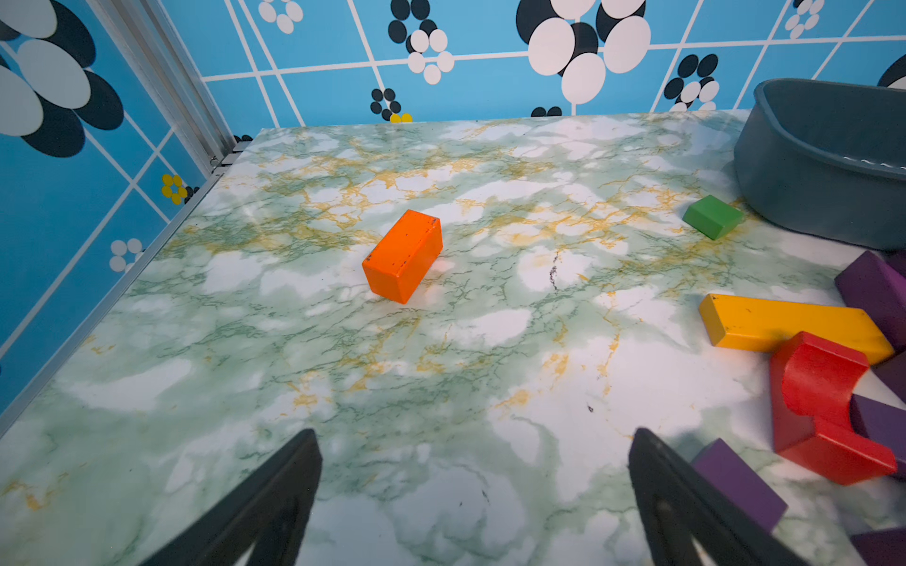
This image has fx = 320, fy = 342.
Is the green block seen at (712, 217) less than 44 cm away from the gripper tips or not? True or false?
True.
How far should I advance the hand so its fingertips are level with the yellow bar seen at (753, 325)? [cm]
Close to 9.4 cm.
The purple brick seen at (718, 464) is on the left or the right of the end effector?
For the purple brick seen at (718, 464), it's right.
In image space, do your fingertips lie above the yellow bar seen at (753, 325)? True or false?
False.
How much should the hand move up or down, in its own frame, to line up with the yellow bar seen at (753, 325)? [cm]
The gripper's vertical error to the yellow bar seen at (753, 325), expressed in its own frame, is 3.0 cm down.
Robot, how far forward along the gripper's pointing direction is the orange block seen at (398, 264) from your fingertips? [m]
About 0.122 m.
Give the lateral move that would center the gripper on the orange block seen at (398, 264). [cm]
Roughly 4.6 cm left for the orange block seen at (398, 264).
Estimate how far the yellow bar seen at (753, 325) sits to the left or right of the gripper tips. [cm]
From here, 17.3 cm right.
